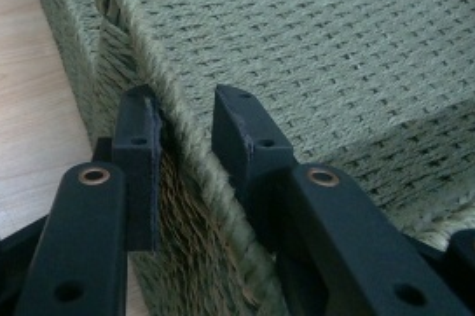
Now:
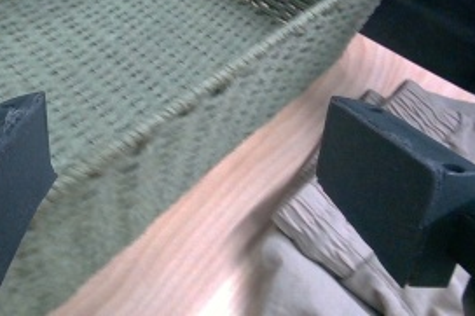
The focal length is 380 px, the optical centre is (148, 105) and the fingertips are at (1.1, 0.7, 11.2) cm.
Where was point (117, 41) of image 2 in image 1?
[330, 9]
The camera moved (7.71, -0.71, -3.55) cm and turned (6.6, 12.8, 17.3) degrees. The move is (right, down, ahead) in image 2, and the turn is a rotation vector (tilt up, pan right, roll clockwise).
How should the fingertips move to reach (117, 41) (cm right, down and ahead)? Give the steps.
In image 1: (330, 9)
Lens distortion: small
Without the rotation = (330, 9) rotated by (-6.6, -12.8, -17.3) degrees = (206, 26)
Shift in x = 206 - 117 = 89 px
Pixels from centre = 206 - 148 = 58 px
Depth = (focal length × move right - pixels from centre × move ahead) / shift = (380 × 7.71 - 58 × (-3.55)) / 89 = (2929.8 - (-205.9)) / 89 = 3135.7 / 89 = 35.2 cm
Right of the camera = (x - centre x) × depth / focal length = (117 - 148) × 35.2 / 380 = -2.9 cm
Down from the camera = (y - centre y) × depth / focal length = (41 - 105) × 35.2 / 380 = -5.9 cm
From the fingertips = (right, down, depth) - fingertips = (-2.9, -5.9, 35.2) - (1.1, 0.7, 11.2) = (-4.0, -6.6, 24.0) cm
Between the fingers? no
